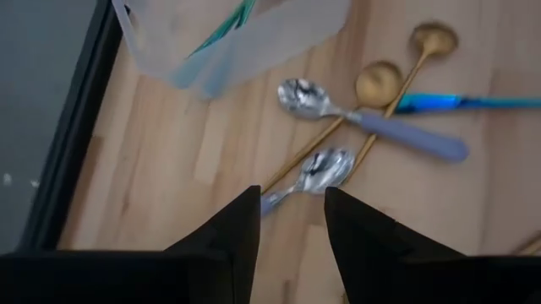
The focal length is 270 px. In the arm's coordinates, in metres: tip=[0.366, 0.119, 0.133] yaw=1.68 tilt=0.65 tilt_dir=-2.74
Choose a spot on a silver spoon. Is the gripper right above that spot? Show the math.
Silver spoon: at (319, 172)
Where the gripper would land: (318, 217)
Gap right in the image ≈ 0.003 m
Gap up in the image ≈ 0.038 m
Image right, in the arm's axes = (cos(yaw), sin(yaw)) = (cos(1.68), sin(1.68)) = (-0.109, 0.994)
Image up, in the arm's axes = (-sin(yaw), cos(yaw)) = (-0.994, -0.109)
Move = gap right · image right + gap up · image up = 0.003 · (-0.109, 0.994) + 0.038 · (-0.994, -0.109) = (-0.038, -0.001) m
New position = tip + move = (0.366, 0.119) + (-0.038, -0.001) = (0.328, 0.118) m
Length of the move = √((-0.038)² + (-0.001)²) = 0.038 m
Lined up (within 0.02 m)? 0.038 ≥ 0.02, so no
